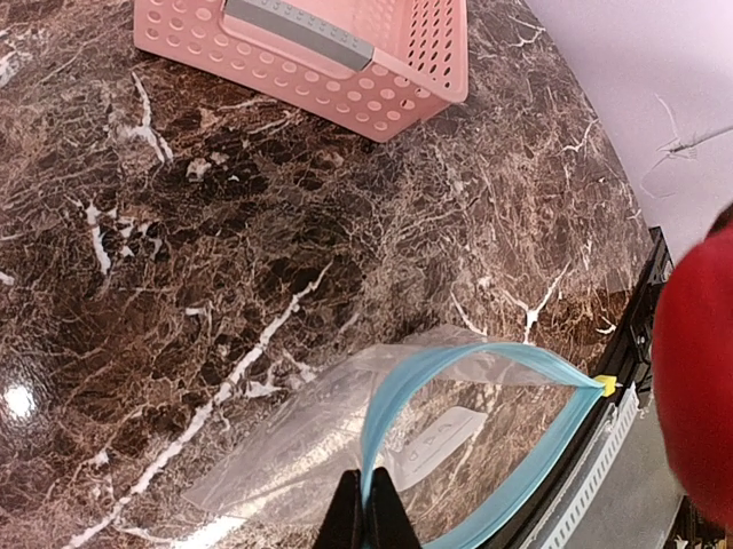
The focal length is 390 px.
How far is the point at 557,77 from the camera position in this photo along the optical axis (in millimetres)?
475

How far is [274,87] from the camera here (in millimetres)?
229

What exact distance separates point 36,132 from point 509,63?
1.570 ft

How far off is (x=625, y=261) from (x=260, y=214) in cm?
49.0

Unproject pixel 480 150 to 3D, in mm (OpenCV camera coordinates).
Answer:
(113, -114, 335)

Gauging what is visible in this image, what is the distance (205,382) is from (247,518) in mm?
81

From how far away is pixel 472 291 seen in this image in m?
0.293

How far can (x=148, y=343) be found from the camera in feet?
0.589

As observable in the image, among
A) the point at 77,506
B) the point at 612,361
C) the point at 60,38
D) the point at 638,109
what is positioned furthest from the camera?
the point at 638,109

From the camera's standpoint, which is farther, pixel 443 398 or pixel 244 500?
pixel 443 398

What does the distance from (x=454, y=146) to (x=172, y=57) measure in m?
0.231

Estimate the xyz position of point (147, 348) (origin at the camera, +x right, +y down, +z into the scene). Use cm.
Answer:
(-10.7, 3.7, 17.9)

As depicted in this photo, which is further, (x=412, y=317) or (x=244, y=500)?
(x=412, y=317)

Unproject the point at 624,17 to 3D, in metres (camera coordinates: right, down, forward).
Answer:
(0.435, -0.419, 0.436)

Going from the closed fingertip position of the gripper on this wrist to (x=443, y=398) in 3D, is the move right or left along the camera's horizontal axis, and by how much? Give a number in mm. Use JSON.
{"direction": "right", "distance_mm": 58}

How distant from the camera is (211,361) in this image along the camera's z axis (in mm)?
194

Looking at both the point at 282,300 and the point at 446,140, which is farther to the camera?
the point at 446,140

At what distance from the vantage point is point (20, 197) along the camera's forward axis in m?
0.155

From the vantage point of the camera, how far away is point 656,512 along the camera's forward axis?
0.428m

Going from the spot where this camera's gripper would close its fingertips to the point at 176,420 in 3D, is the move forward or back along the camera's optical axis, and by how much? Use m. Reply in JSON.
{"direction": "forward", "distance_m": 0.086}

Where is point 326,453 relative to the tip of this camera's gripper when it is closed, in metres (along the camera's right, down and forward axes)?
(-0.019, 0.046, 0.114)

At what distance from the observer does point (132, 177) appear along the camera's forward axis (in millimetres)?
189

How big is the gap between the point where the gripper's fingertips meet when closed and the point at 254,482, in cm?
12.7

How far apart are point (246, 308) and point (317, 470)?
3.93 inches

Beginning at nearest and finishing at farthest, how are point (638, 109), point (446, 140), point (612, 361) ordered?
point (446, 140)
point (612, 361)
point (638, 109)

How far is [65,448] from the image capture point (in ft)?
0.480

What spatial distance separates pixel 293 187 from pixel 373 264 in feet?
0.234
